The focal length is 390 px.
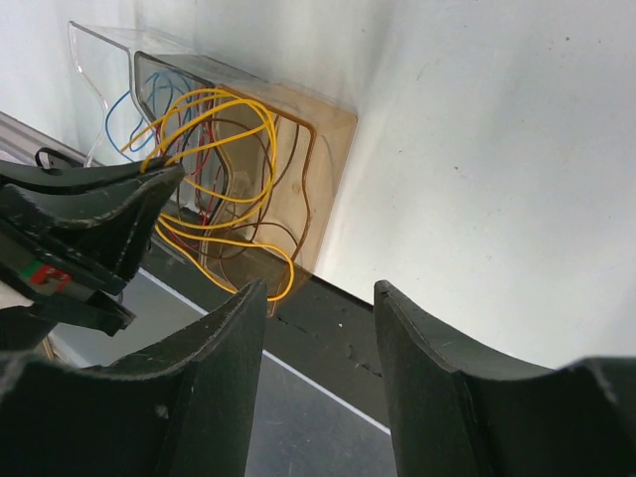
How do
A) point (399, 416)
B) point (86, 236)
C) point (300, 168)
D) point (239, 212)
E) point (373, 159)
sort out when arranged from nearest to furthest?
point (399, 416), point (86, 236), point (373, 159), point (300, 168), point (239, 212)

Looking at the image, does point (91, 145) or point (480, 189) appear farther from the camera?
point (91, 145)

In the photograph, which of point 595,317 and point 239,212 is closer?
point 595,317

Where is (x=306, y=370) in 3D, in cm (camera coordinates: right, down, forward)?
(-1.7, 13.6, 40.9)

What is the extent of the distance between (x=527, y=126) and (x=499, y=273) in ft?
0.322

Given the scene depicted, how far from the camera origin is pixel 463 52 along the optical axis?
0.225 meters

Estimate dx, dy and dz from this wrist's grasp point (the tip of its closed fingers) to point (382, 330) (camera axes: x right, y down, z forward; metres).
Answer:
(0.020, 0.012, -0.025)

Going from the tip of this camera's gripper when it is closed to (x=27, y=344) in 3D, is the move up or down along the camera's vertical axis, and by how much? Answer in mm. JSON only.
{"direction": "down", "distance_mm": 28}

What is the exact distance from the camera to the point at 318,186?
0.946 ft

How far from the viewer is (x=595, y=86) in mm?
200

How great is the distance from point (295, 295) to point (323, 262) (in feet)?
0.171

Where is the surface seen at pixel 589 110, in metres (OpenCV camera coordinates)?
(0.142, -0.069, 0.205)

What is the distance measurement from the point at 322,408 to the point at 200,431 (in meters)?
0.381

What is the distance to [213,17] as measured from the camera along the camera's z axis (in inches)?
12.07

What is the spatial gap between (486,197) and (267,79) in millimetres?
186

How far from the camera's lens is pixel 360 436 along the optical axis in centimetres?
40.5

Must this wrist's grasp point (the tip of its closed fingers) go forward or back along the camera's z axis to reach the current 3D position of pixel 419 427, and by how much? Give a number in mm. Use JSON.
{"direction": "back", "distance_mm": 72}

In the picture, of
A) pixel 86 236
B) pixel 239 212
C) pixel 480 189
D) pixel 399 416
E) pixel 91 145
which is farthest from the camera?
pixel 91 145

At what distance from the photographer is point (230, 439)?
0.295 feet

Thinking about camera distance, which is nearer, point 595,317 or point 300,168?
point 595,317

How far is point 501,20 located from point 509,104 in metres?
0.045

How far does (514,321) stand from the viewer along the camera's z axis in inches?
10.71

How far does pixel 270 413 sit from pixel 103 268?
35.2 centimetres

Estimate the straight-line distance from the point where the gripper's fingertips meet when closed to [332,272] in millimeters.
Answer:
195

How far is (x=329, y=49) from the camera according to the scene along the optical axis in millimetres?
267

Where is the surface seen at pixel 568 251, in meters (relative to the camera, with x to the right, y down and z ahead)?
(0.151, 0.007, 0.236)

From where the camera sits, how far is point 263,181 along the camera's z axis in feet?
1.112
